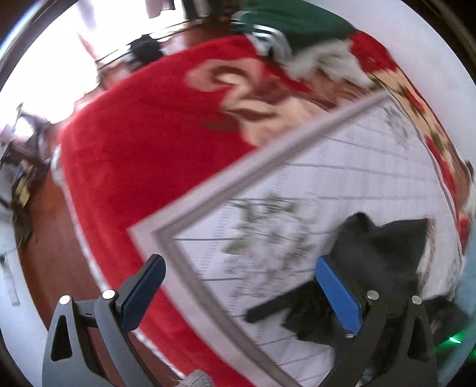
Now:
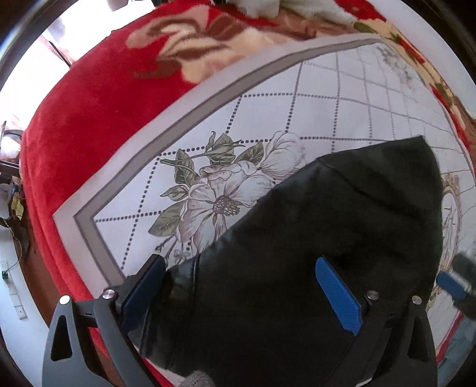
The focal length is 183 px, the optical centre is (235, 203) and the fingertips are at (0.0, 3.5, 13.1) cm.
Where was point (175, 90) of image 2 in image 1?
[239, 147]
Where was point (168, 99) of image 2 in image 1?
[233, 154]
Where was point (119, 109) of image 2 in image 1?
[191, 151]
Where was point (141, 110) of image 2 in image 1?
[211, 157]
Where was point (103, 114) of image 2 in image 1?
[176, 151]
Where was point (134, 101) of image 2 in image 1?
[204, 148]
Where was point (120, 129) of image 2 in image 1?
[194, 169]
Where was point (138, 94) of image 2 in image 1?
[207, 142]
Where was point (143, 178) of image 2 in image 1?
[218, 213]
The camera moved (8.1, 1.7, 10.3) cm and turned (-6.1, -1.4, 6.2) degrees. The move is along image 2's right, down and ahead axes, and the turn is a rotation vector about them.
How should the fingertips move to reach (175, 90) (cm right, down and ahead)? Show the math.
In image 1: (239, 147)
Lens distortion: too large to triangulate
Depth by eye ≈ 20.1 cm
Right of the camera ≈ -8.0 cm
Down from the camera ≈ -15.2 cm
Offset = (right, down, depth) - fingertips = (-8.0, -15.2, 20.1) - (0.0, 3.5, 13.1) = (-8.0, -18.7, 7.0) cm
Would closing now pinch that exact spot? no
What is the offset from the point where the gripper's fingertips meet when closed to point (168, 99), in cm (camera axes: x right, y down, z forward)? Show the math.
In image 1: (233, 154)
Lens distortion: too large to triangulate
Depth by eye ≈ 19.9 cm
Right of the camera ≈ -8.8 cm
Down from the camera ≈ -13.6 cm
Offset = (right, down, depth) - fingertips = (-8.8, -13.6, 19.9) - (0.0, 3.5, 13.1) = (-8.8, -17.1, 6.8) cm
Would closing now pinch that exact spot? no
